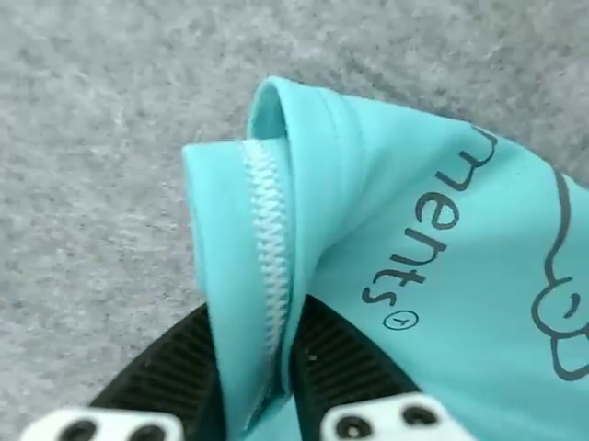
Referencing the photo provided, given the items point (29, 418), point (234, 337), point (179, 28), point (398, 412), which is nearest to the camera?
point (398, 412)

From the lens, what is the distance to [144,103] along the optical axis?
0.414ft

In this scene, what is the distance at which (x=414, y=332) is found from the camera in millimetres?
133

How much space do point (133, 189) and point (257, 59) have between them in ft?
0.19

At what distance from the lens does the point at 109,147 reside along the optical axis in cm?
13.1

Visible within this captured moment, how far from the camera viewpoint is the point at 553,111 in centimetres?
12.8

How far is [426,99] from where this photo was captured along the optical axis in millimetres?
126

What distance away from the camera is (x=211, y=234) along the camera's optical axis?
0.09 m

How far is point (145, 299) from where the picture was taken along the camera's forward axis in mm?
153

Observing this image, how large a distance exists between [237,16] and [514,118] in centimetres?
8.8

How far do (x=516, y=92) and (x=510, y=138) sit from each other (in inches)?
0.55

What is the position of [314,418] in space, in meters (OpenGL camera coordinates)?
(0.006, -0.037, -0.077)

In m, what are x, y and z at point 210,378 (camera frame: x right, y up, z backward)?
(-0.015, -0.034, -0.088)

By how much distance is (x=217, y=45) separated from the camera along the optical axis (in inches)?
4.73

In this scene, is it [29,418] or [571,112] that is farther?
[29,418]

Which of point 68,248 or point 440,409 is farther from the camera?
point 68,248

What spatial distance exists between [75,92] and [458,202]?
117mm
